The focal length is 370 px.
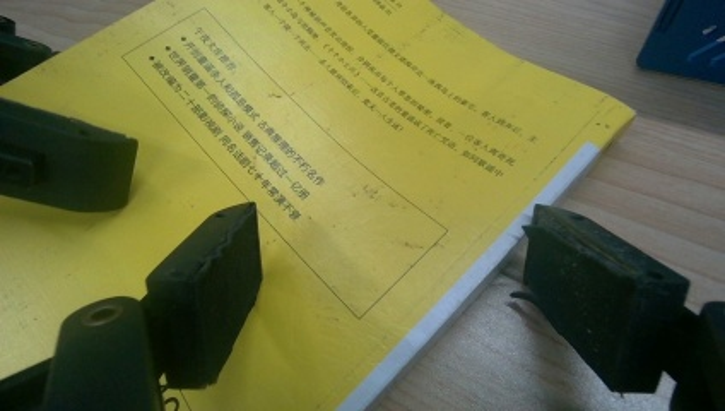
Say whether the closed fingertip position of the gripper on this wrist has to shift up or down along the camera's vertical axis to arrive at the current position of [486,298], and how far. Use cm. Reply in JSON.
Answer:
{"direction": "down", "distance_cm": 1.9}

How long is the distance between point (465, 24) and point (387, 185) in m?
0.111

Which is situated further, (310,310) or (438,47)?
(438,47)

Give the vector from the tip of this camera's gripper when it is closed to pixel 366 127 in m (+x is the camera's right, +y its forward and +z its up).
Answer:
(-0.007, 0.011, 0.032)

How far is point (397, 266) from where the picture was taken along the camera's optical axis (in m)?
0.096

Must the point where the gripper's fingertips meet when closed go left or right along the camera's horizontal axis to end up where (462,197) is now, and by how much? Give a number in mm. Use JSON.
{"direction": "right", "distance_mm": 20}

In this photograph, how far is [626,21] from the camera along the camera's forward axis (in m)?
0.156

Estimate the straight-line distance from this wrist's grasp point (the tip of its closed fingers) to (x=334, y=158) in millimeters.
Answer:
28

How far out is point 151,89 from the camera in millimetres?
128

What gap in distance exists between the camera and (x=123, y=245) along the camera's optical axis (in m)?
0.096

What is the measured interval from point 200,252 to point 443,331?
0.062 meters

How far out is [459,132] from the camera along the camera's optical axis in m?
0.119

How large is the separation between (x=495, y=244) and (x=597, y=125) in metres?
0.055

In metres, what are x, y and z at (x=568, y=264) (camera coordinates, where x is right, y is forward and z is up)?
(0.042, 0.075, -0.012)

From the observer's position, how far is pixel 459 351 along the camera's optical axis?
3.79 inches

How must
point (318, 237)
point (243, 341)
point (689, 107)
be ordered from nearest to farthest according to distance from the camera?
1. point (243, 341)
2. point (318, 237)
3. point (689, 107)

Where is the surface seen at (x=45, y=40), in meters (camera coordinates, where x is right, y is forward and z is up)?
(-0.219, 0.255, 0.114)

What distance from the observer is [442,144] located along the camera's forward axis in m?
0.117

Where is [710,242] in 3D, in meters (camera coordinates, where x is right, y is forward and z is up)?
(0.095, 0.101, -0.010)

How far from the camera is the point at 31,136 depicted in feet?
0.299

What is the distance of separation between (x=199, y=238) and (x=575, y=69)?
15.0 cm

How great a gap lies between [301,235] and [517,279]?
0.062m

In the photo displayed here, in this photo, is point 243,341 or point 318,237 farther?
point 318,237

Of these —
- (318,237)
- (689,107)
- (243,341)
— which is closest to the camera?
(243,341)

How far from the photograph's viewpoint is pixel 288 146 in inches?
4.82

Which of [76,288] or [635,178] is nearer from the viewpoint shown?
[76,288]
